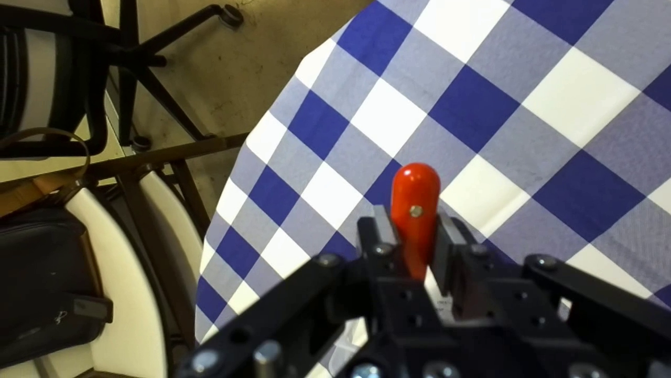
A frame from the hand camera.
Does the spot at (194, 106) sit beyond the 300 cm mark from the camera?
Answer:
No
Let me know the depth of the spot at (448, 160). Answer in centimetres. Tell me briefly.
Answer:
The spot at (448, 160) sits about 27.5 cm away.
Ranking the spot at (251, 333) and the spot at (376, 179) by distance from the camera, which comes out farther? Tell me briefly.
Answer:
The spot at (376, 179) is further.
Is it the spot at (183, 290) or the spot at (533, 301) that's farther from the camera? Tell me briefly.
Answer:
The spot at (183, 290) is the more distant one.
